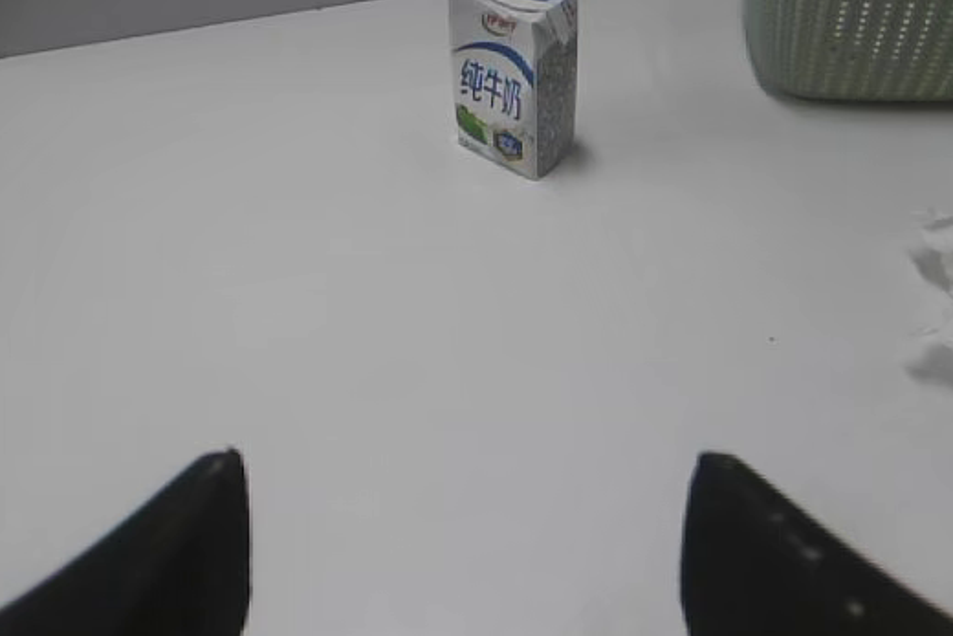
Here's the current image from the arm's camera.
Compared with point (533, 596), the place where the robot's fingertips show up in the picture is higher.
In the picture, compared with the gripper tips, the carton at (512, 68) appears higher.
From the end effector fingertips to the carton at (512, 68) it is 37.7 centimetres.
